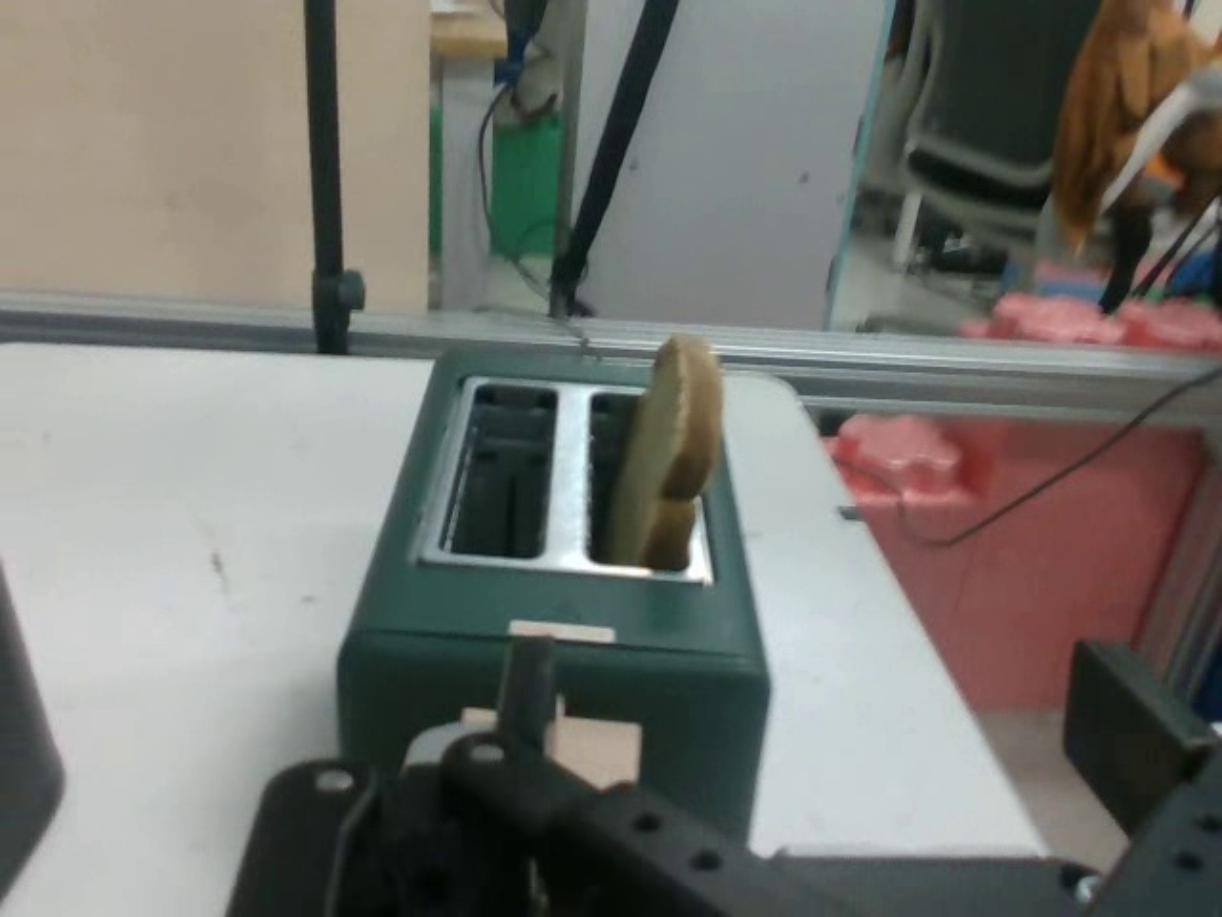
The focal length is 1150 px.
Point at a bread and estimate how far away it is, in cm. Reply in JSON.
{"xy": [673, 449], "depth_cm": 36.8}
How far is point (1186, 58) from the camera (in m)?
1.52
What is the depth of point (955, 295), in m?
2.57
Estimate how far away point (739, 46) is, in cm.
110.7
